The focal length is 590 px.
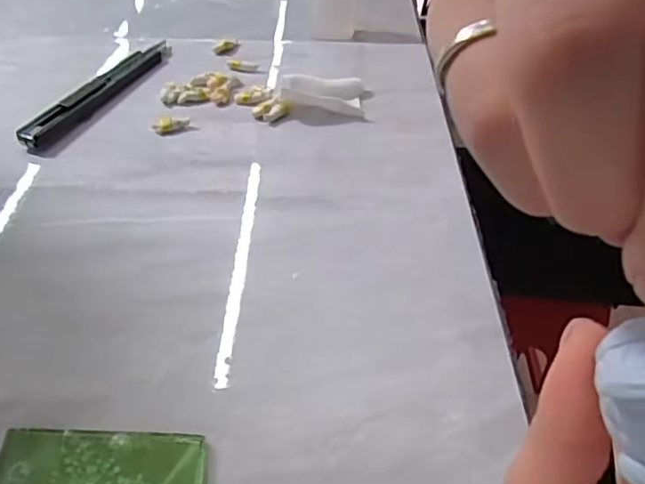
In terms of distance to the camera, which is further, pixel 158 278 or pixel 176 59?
pixel 176 59

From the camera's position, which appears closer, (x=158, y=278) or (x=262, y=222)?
(x=158, y=278)

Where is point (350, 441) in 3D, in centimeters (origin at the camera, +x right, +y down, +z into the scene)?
(0.9, 6.5, 19.2)

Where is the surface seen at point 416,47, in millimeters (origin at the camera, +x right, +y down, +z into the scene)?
(65, -134, 418)

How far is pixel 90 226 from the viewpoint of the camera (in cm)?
26.3

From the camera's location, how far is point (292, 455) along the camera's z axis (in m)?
0.19

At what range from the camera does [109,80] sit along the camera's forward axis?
13.87 inches

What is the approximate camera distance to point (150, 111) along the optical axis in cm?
34.0

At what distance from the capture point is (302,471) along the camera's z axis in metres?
0.18

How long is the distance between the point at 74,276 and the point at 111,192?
58mm

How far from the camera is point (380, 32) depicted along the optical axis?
0.44 m

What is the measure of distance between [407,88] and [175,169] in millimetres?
158

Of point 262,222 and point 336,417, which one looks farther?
point 262,222

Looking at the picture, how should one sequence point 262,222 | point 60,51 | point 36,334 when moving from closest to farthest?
point 36,334, point 262,222, point 60,51

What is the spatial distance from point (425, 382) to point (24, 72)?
1.048 ft

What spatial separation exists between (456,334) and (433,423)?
4.1 centimetres

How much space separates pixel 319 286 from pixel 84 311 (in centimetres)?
9.5

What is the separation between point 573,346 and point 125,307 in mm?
168

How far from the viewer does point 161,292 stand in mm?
235

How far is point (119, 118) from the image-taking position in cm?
33.2

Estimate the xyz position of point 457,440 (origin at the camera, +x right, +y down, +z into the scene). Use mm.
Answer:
(44, 65, 194)

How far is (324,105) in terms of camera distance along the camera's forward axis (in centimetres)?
34.0

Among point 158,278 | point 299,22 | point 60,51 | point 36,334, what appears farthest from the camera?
point 299,22
